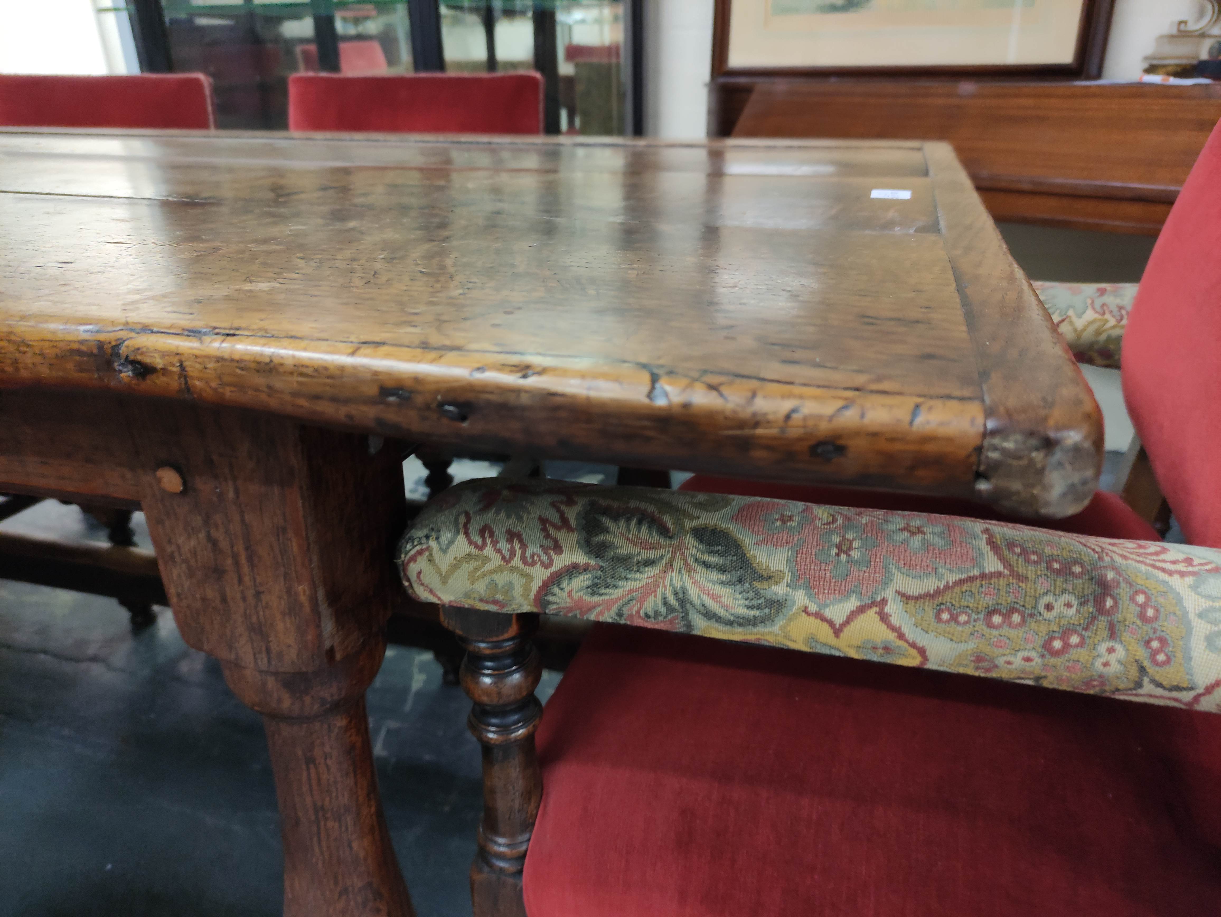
Operator: Next: the red upholstered chair at 418,102 or the floral tapestry upholstered arm at 1089,318, which is closer to the camera?
Robot: The floral tapestry upholstered arm is nearer the lens.
Operator: Could you tell me whether the floral tapestry upholstered arm at 1089,318 would fit into a gap 0.21 meters wide?
Robot: Yes.
Operator: What's the as-the-crow-flies distance from the floral tapestry upholstered arm at 1089,318 to the red upholstered chair at 418,102? Use m.
Robot: 1.2 meters or so.
